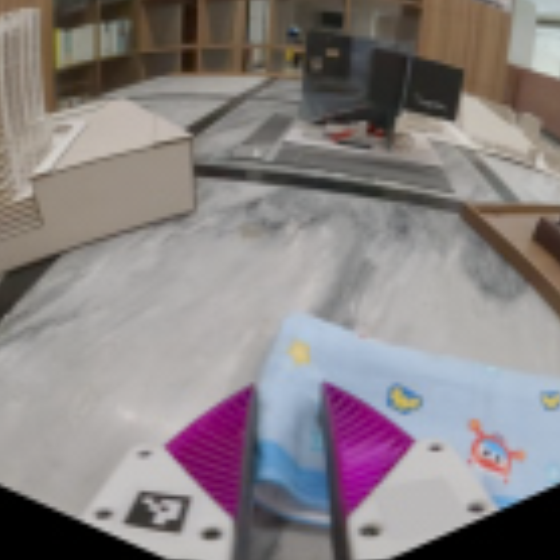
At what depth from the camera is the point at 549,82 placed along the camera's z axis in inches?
151.06

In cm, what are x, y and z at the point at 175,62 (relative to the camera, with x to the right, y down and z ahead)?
(-102.4, -208.9, 283.6)

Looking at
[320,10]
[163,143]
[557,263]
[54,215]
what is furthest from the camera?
[320,10]

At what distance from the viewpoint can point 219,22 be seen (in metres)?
2.45

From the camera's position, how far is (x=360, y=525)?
0.222 feet

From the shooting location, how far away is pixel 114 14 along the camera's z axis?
1.93m

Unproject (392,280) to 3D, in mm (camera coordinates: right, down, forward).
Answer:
(102, 1, 310)

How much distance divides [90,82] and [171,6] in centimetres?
125.1

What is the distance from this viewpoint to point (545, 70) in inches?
164.98

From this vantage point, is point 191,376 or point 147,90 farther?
point 147,90

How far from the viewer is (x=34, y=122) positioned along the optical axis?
26.3 centimetres

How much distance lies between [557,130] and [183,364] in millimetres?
6398

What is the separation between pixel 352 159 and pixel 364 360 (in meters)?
0.42

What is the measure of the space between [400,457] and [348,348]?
0.404 feet

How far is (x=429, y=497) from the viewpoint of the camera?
0.243 ft

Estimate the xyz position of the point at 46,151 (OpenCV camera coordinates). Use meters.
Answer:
(-0.251, -0.133, 0.297)

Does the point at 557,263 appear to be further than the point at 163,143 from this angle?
Yes

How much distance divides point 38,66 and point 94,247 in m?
0.22

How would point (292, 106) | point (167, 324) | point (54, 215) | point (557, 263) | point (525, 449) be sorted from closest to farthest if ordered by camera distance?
point (525, 449)
point (167, 324)
point (54, 215)
point (557, 263)
point (292, 106)

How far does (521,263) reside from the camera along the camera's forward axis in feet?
1.06

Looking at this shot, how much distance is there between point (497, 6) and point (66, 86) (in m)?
3.14

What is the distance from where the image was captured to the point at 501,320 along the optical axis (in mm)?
270

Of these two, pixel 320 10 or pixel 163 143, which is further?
pixel 320 10
